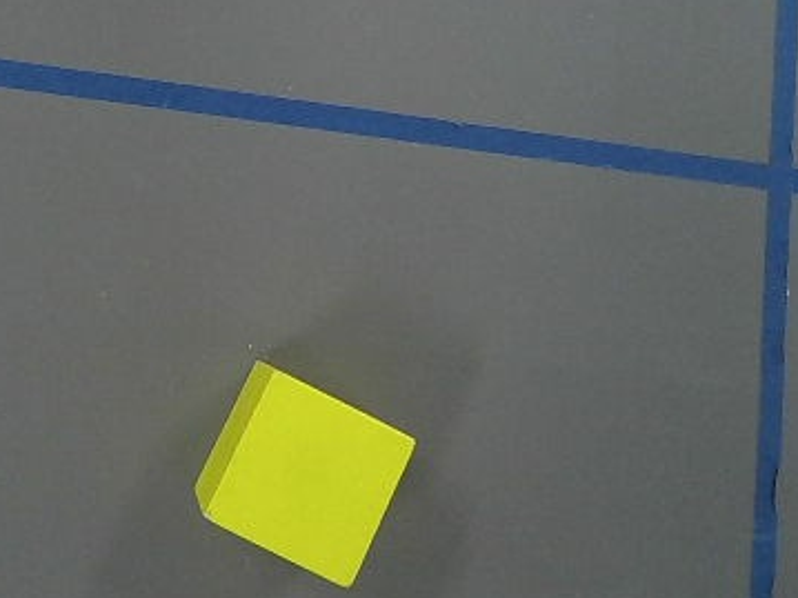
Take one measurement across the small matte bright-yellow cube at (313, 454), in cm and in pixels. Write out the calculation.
Actual size ≈ 4.9 cm
Opposite edges: (267, 547), (340, 400)
Size in the image = sqrt((340 - 267)^2 + (547 - 400)^2) = 164 px
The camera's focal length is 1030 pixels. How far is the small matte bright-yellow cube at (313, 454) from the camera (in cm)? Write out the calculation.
Depth = focal length * actual size / size in the image = 1030 * 4.9 / 164 = 30.8 cm
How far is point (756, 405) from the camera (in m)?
0.395
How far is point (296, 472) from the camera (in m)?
0.319
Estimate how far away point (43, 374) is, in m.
0.358
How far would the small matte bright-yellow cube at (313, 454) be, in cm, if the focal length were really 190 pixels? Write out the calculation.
Depth = focal length * actual size / size in the image = 190 * 4.9 / 164 = 5.7 cm
